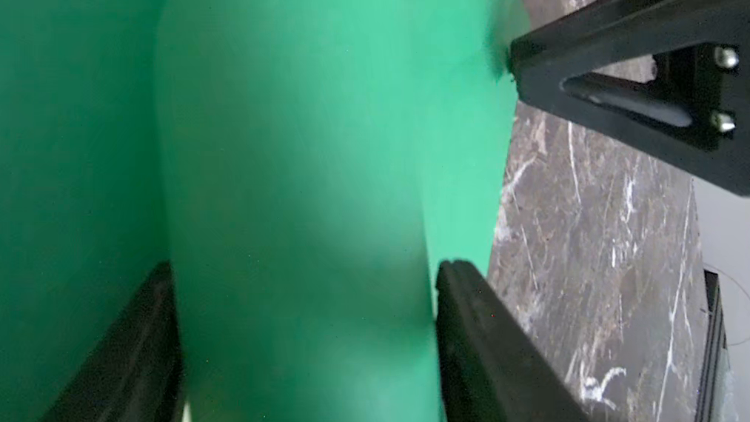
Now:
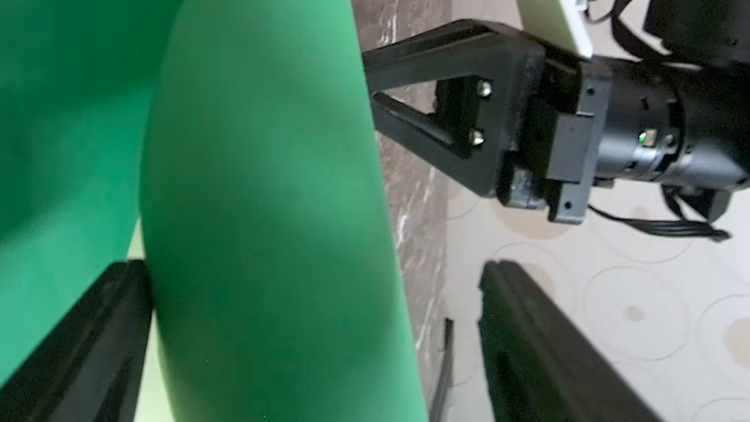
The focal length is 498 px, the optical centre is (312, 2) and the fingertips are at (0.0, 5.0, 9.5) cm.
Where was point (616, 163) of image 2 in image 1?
out of view
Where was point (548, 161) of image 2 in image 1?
out of view
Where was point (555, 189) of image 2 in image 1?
out of view
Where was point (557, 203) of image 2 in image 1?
out of view
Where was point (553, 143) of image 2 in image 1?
out of view
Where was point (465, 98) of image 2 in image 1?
[698, 69]
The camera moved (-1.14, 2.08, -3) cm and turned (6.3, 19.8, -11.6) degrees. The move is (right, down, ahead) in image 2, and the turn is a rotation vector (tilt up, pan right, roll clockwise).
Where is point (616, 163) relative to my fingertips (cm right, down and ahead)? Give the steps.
Same point in image 1: out of view, so can't triangulate
Estimated depth ~ 21.3 cm
Right of the camera ~ 13.0 cm
Down from the camera ~ 6.5 cm
From the fingertips = (right, down, depth) - fingertips = (13.0, 6.5, 21.3) - (0.0, 5.0, 9.5) = (13.0, 1.5, 11.8) cm
Between the fingers? no
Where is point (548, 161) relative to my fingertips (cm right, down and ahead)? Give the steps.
Same point in image 1: out of view, so can't triangulate
Estimated depth ~ 19.6 cm
Right of the camera ~ 9.3 cm
Down from the camera ~ 5.9 cm
From the fingertips = (right, down, depth) - fingertips = (9.3, 5.9, 19.6) - (0.0, 5.0, 9.5) = (9.3, 0.9, 10.1) cm
Between the fingers? no
